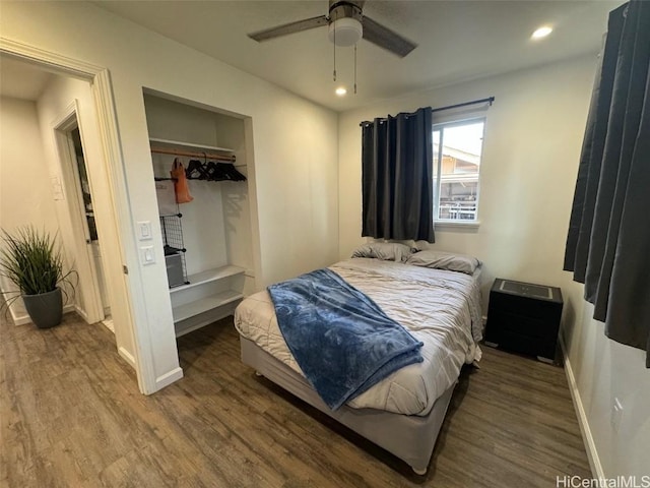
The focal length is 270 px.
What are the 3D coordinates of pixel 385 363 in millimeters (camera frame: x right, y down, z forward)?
(309, 611, 1371)

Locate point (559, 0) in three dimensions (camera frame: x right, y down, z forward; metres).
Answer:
(1.43, -1.48, 1.63)

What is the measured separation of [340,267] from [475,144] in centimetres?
198

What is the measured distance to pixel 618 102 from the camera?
101 cm

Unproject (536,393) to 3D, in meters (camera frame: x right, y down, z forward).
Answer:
(1.59, 1.12, 2.01)

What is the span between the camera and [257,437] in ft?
5.53

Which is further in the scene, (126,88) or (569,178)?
(569,178)

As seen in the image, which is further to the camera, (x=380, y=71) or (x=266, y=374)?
(x=380, y=71)

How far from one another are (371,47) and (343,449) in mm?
2828

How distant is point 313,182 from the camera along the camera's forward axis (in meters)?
3.46

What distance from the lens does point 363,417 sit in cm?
149

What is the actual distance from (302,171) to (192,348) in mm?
2274

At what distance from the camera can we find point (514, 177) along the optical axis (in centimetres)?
269

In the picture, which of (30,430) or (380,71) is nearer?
(30,430)

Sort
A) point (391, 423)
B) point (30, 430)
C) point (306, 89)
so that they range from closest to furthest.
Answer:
1. point (391, 423)
2. point (30, 430)
3. point (306, 89)

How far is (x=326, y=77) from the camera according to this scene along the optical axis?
8.66 ft

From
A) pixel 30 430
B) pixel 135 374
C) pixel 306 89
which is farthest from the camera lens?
pixel 306 89

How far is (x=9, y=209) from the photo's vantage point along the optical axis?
311cm

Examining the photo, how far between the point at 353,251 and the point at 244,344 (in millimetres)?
2010

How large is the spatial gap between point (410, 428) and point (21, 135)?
4.80 meters

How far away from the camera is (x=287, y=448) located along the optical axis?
161cm

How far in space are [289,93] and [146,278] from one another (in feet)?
7.79

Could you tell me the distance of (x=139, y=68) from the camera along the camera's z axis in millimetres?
1853
